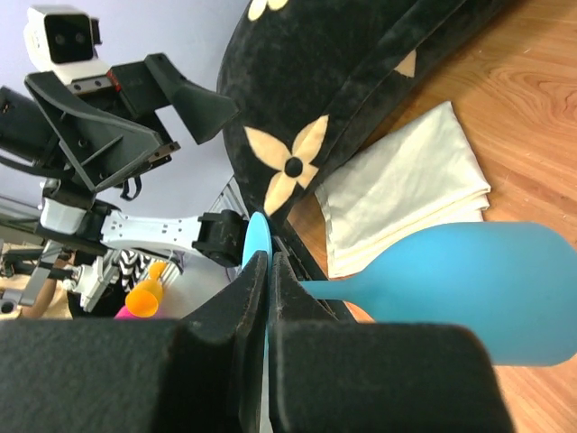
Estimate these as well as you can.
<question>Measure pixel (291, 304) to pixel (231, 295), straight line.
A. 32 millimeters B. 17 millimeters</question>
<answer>B. 17 millimeters</answer>
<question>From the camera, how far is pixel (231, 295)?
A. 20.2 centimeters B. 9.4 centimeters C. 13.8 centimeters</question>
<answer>B. 9.4 centimeters</answer>
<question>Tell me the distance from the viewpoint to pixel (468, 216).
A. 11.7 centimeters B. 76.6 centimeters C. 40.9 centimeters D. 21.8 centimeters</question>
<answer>C. 40.9 centimeters</answer>
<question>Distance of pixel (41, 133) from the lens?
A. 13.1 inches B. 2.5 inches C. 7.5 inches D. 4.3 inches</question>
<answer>A. 13.1 inches</answer>
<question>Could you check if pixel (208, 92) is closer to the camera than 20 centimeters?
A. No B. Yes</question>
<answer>A. No</answer>
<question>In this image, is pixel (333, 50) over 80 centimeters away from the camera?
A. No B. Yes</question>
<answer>A. No</answer>
